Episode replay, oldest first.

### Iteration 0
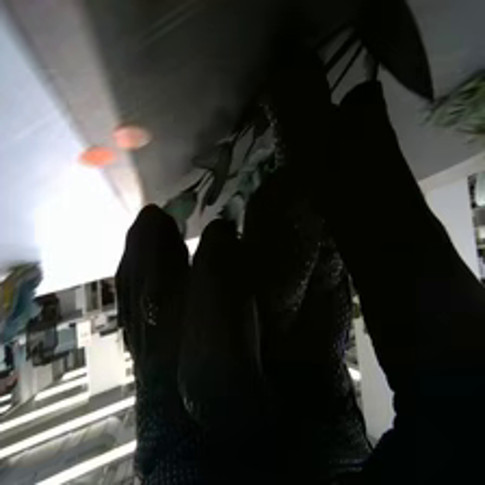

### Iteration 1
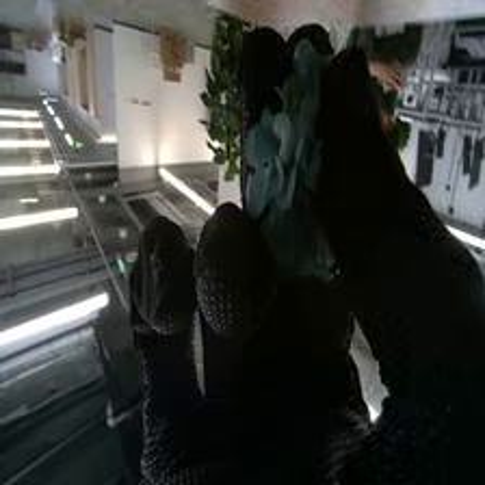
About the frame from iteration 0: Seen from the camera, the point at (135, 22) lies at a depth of 6.4 cm.
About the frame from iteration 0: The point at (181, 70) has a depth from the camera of 8.0 cm.
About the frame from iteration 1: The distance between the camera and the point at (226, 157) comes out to 292.5 cm.
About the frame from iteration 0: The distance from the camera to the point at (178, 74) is 8.1 cm.
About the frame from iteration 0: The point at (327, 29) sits 8.0 cm from the camera.
